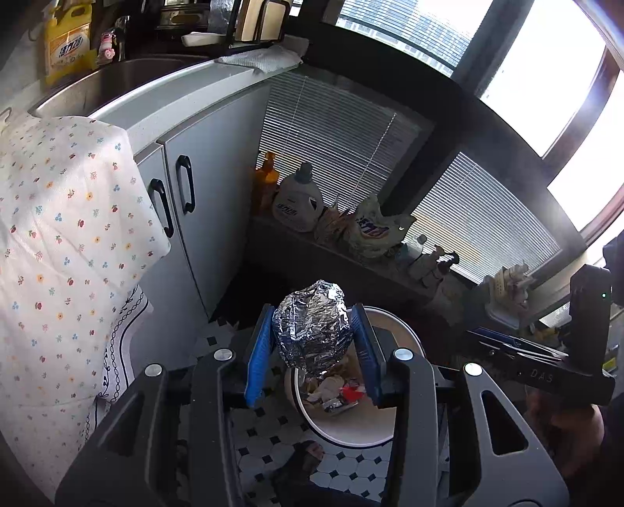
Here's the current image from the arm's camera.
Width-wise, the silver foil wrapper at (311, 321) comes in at 35 millimetres.
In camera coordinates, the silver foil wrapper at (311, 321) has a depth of 107 millimetres.
